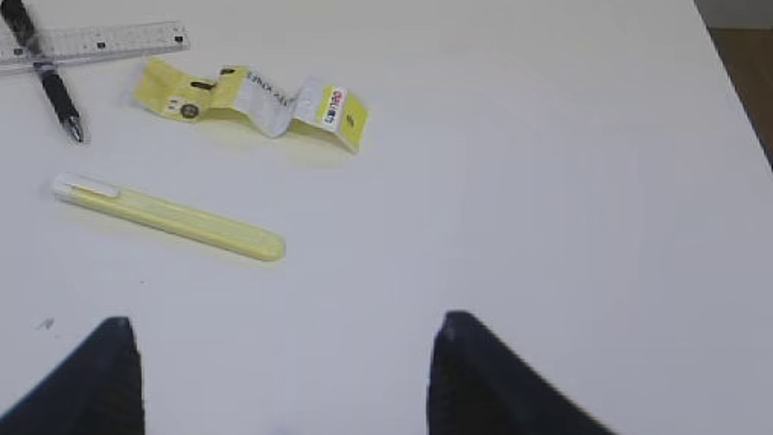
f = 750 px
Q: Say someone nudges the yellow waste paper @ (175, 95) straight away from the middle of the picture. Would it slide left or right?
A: Left.
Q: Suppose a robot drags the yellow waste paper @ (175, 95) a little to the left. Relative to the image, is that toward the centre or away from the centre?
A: Away from the centre.
